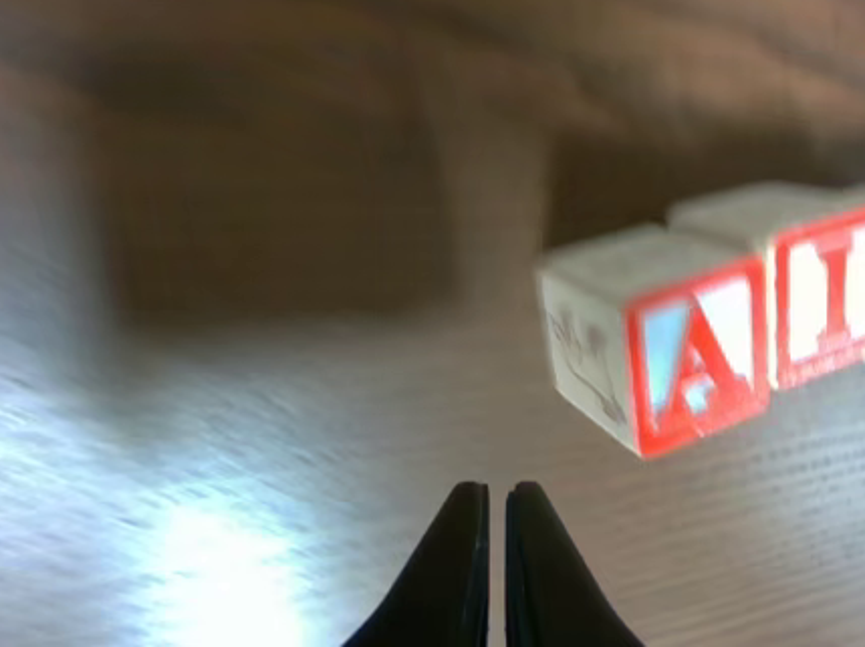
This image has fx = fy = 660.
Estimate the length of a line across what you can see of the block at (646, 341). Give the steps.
Actual size: about 4.0 cm
Edge pixels: (552, 356), (765, 323)
Size in pixels = sqrt((765 - 552)^2 + (356 - 323)^2) = 216 px
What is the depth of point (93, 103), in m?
0.094
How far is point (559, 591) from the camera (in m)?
0.062
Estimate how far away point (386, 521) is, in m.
0.130
